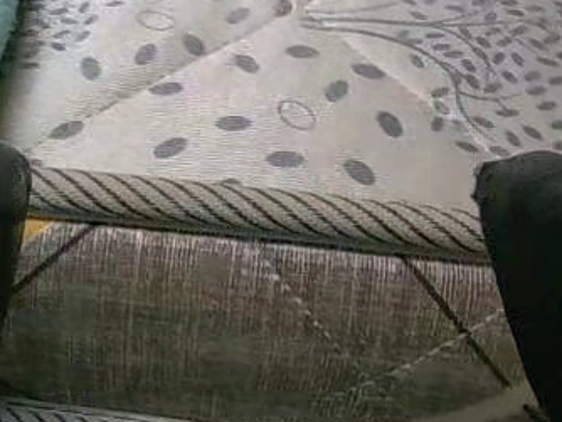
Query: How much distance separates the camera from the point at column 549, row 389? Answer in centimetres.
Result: 8.9 centimetres
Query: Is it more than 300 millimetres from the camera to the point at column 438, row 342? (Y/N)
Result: N
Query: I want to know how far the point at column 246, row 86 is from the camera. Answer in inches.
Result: 7.2 inches
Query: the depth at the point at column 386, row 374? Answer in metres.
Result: 0.169 metres
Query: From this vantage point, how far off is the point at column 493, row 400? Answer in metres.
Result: 0.172 metres
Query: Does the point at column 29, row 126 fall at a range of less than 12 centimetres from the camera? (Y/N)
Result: N
